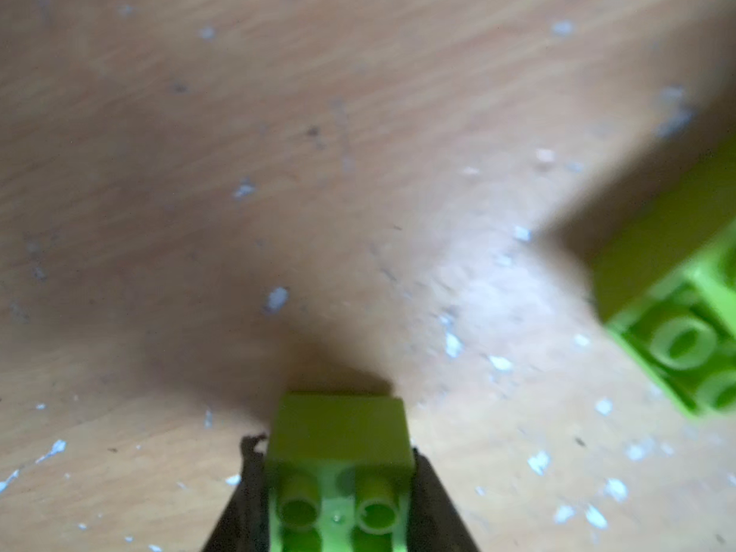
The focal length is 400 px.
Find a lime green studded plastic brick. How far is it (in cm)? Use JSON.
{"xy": [338, 455], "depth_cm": 8.3}
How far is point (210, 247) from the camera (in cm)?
8.7
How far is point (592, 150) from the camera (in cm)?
7.9
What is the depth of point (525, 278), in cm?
8.9
